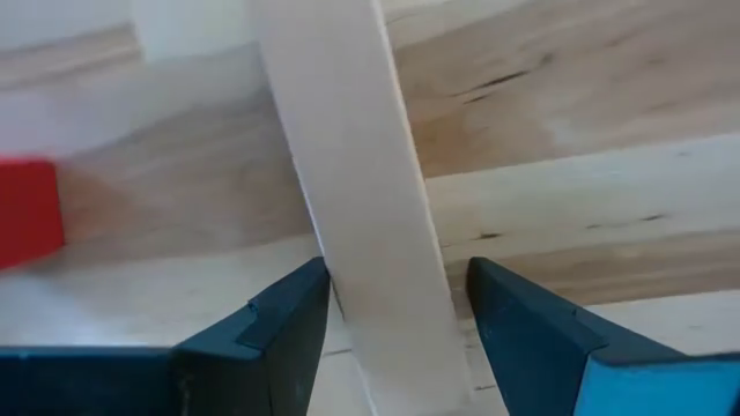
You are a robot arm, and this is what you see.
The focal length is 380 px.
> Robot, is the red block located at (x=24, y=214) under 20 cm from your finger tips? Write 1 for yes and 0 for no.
1
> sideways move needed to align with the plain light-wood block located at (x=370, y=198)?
left 1.1 cm
